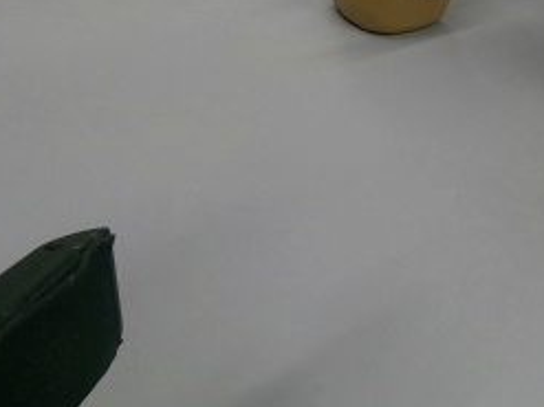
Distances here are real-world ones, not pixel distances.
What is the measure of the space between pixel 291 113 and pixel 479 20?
200mm

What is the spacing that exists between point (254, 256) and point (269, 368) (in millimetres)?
46

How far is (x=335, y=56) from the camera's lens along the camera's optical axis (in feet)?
0.982

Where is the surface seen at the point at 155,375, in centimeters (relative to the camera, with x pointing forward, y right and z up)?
(14.8, -3.6, -5.3)

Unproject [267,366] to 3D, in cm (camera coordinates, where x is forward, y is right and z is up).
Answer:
(15.2, -0.1, -5.2)

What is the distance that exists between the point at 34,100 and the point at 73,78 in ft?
0.084

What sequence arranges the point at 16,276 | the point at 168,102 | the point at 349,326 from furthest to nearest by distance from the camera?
the point at 168,102 > the point at 349,326 > the point at 16,276

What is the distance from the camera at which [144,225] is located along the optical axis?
191 mm

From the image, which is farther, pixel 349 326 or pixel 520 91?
pixel 520 91

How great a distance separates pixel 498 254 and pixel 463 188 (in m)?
0.039

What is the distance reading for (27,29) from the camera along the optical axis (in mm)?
296

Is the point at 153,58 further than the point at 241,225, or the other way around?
the point at 153,58

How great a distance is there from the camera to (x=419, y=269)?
18.3 centimetres

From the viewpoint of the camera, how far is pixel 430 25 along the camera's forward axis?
1.120 feet

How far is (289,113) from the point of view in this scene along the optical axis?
252 mm

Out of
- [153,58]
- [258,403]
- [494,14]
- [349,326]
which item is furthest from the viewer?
[494,14]

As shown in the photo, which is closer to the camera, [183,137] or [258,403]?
[258,403]

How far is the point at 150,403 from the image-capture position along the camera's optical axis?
0.142 m

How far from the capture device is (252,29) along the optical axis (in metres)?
0.316

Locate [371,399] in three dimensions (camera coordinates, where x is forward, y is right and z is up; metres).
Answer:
(0.145, 0.031, -0.061)

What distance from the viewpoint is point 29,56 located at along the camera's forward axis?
0.902 ft

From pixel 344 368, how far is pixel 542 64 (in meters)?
0.268

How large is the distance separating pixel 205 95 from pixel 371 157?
0.308 ft
